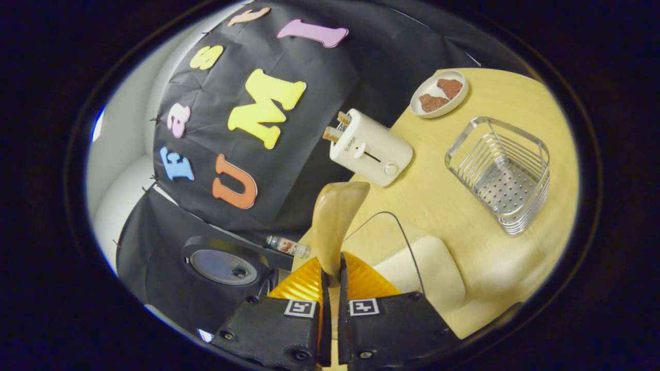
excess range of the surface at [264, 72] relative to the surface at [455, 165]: 24.4 cm
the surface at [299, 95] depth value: 54.1 cm
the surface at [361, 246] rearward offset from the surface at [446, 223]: 17.5 cm
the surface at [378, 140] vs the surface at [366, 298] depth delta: 24.2 cm
